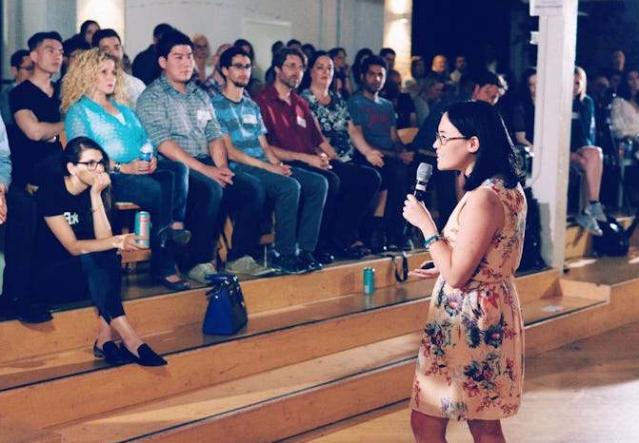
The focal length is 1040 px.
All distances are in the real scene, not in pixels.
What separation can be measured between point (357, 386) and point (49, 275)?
1.34 metres

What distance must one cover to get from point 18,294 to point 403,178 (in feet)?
9.32

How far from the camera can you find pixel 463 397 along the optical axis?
2.70 m

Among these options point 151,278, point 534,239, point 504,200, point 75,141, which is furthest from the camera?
point 534,239

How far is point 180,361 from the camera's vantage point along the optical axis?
403 centimetres

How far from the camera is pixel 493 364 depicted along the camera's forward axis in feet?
8.94

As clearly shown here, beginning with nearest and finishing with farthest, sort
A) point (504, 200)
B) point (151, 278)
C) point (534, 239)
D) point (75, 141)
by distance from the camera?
point (504, 200) → point (75, 141) → point (151, 278) → point (534, 239)

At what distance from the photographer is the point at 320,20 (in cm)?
1075

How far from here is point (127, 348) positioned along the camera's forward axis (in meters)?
3.93

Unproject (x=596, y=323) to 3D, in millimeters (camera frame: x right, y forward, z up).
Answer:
(1649, 6211, -609)

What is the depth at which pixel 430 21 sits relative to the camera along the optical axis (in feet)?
41.6

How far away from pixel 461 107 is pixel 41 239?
203 centimetres

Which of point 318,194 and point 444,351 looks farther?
point 318,194

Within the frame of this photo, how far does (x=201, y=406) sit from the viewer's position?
3.87m

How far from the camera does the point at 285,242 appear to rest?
5203 millimetres

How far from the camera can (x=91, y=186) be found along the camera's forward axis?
13.3ft

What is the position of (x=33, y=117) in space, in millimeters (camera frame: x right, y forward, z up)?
(-1271, 4645, 464)

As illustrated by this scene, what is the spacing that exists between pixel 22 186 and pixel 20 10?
411 centimetres

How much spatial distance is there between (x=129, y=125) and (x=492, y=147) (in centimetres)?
242

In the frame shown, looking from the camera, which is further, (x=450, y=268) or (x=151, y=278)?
(x=151, y=278)

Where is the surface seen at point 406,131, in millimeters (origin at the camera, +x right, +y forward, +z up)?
(584, 7038, 606)

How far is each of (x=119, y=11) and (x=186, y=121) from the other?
3650 millimetres

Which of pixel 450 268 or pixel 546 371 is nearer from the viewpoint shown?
pixel 450 268
